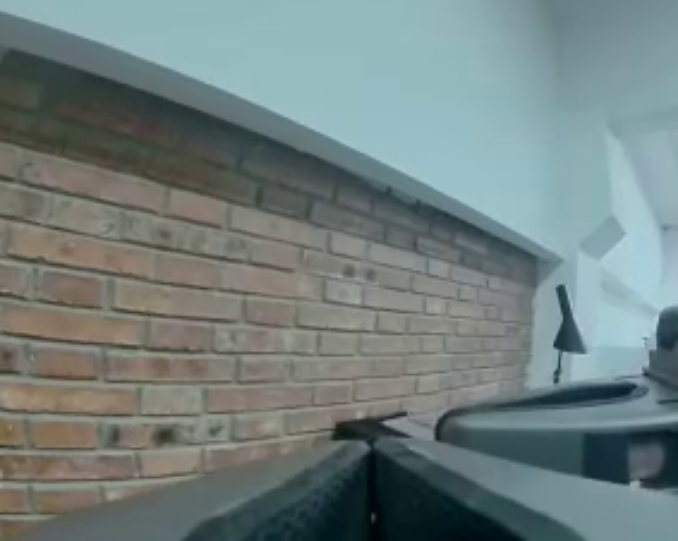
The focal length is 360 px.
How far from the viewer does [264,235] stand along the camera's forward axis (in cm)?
73.2

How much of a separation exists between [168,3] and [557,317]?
174.3cm

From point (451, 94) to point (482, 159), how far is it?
220 mm

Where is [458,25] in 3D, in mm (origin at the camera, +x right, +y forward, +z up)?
(369, 970, 782)

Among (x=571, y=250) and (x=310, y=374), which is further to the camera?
(x=571, y=250)

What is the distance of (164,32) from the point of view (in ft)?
1.540

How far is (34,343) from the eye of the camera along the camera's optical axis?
474 millimetres

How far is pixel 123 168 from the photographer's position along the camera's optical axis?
563 mm

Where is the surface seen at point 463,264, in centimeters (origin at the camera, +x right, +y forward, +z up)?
(42.2, 117.5, 2.0)

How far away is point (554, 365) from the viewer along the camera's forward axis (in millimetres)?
1450

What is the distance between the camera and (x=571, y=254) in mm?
1453

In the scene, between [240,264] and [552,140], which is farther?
[552,140]

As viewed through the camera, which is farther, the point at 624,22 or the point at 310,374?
the point at 624,22

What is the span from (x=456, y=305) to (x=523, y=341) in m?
0.582

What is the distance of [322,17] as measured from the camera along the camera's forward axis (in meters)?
0.652

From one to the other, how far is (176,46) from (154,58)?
42 mm

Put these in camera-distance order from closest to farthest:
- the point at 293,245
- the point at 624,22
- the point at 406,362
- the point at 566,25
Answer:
1. the point at 293,245
2. the point at 406,362
3. the point at 624,22
4. the point at 566,25

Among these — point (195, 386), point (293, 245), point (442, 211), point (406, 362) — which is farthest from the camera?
point (442, 211)

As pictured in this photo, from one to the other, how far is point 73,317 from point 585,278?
74.49 inches

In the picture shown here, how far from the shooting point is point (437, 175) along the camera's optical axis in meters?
0.870

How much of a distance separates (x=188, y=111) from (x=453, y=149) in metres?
0.668

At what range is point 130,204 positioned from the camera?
57.3 cm

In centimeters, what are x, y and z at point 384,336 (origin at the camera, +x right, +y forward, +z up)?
(12.0, 93.8, -17.6)
